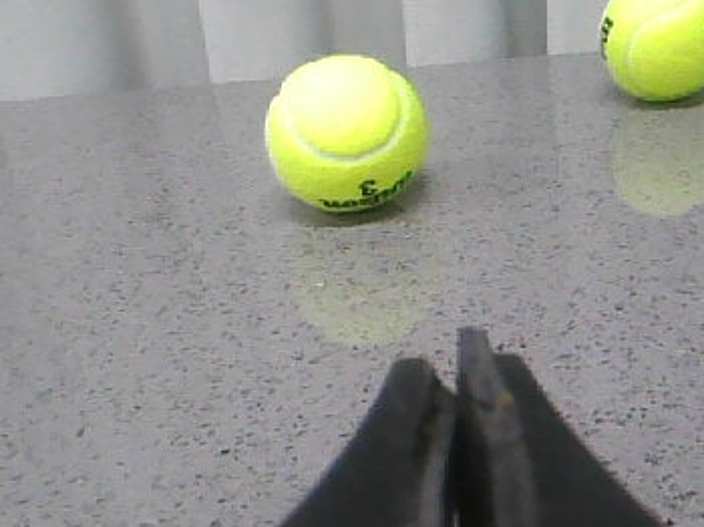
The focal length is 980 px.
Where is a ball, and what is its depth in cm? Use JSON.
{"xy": [344, 131], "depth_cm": 40.3}
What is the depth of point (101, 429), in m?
0.302
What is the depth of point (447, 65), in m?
0.670
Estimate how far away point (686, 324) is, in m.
0.316
